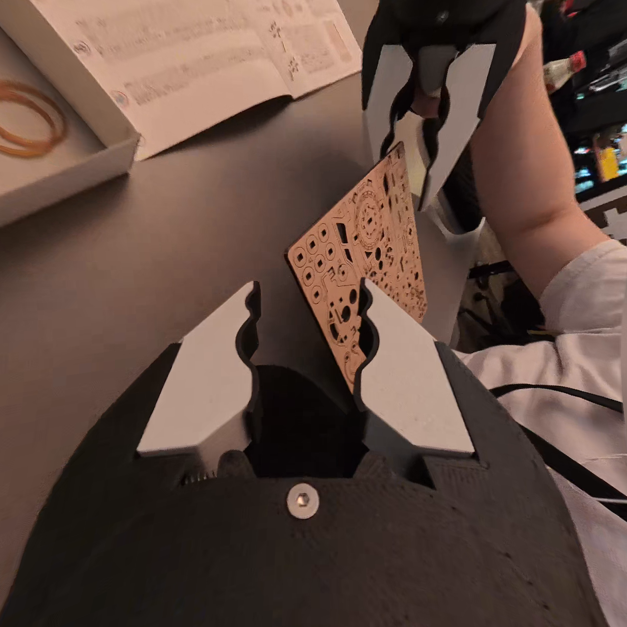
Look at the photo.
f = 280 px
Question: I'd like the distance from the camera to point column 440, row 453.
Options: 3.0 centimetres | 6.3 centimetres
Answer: 6.3 centimetres

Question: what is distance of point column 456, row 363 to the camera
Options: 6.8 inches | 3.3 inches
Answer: 3.3 inches

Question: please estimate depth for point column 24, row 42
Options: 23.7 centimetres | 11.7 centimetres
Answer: 11.7 centimetres

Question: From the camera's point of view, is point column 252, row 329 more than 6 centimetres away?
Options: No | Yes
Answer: Yes

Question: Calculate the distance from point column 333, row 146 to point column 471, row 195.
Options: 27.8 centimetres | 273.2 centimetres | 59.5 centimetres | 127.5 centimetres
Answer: 27.8 centimetres

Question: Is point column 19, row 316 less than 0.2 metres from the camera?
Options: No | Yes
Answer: Yes

